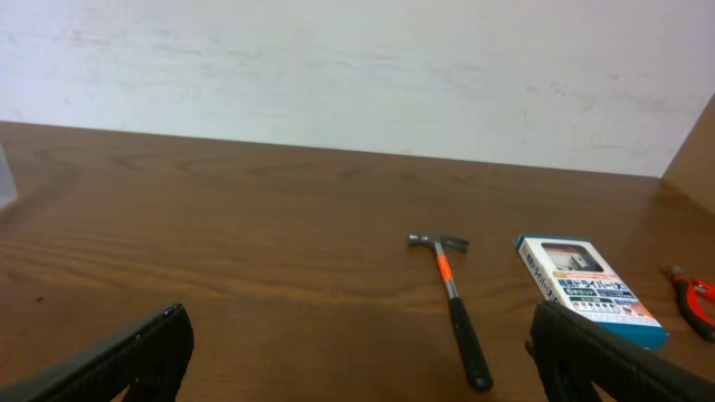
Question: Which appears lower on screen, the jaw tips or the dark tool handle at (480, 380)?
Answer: The dark tool handle at (480, 380).

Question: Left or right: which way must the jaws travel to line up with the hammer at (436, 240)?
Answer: right

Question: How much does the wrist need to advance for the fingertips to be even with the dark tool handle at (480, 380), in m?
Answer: 0.113

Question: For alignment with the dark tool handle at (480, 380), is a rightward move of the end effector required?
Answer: Yep.

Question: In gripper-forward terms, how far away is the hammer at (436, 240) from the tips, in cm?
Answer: 28.1

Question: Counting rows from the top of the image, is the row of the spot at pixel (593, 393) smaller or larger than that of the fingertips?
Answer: Larger.

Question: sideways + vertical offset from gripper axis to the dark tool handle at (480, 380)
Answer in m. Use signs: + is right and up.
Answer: 0.092, -0.158

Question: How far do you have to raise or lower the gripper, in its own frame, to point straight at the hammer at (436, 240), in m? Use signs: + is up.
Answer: -0.140

